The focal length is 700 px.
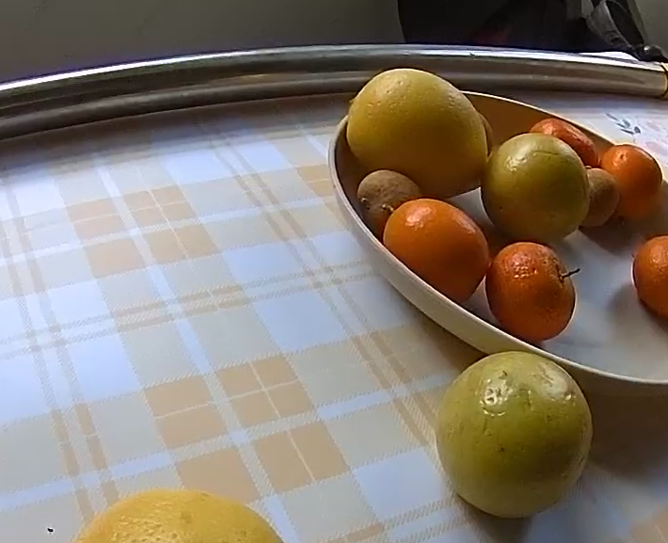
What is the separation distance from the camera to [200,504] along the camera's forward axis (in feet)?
0.407

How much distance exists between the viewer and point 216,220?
282 millimetres

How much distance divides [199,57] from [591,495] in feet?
0.874

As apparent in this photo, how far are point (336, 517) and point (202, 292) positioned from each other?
9.7 centimetres

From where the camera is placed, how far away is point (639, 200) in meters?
0.325

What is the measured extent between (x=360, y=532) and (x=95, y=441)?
0.081 meters

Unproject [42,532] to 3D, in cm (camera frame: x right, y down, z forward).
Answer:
(-7.7, 6.8, 16.6)

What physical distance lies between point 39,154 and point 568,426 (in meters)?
0.249

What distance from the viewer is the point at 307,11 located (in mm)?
1474

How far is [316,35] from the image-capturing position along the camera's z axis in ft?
5.017

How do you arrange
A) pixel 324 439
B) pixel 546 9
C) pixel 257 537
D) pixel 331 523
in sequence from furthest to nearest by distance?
1. pixel 546 9
2. pixel 324 439
3. pixel 331 523
4. pixel 257 537

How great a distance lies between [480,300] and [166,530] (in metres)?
0.181

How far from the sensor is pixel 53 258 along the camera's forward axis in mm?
248

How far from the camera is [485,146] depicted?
0.296 metres

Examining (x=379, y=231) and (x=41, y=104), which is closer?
(x=379, y=231)

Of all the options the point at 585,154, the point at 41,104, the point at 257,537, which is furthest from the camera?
the point at 585,154

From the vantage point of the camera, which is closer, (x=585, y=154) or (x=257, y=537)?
(x=257, y=537)

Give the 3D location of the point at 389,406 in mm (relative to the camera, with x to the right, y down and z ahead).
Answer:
(18, 43, 226)

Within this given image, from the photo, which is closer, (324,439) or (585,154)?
(324,439)

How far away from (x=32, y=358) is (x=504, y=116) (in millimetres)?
269

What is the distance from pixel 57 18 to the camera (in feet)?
3.967

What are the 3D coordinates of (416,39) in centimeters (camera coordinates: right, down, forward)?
(18.2, -48.0, 140.1)

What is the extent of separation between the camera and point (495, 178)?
0.284 meters
